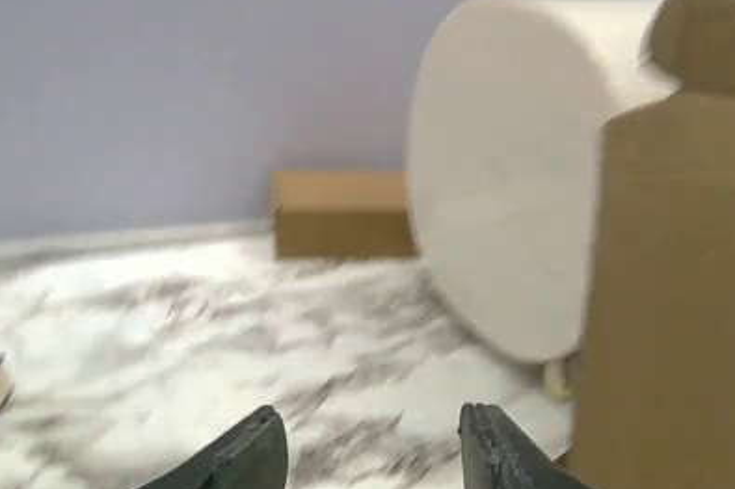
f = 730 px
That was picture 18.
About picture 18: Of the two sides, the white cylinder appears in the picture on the right.
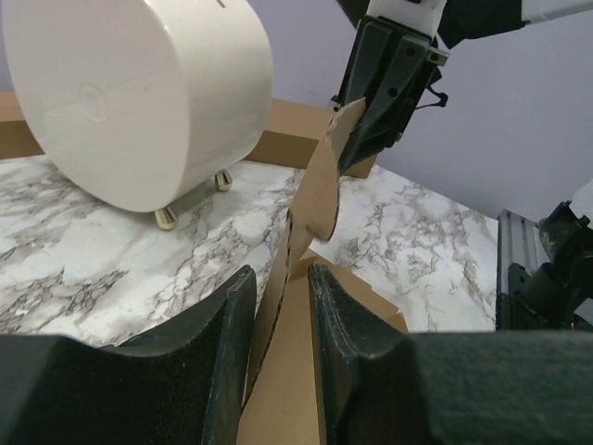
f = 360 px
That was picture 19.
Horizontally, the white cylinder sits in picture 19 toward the left.
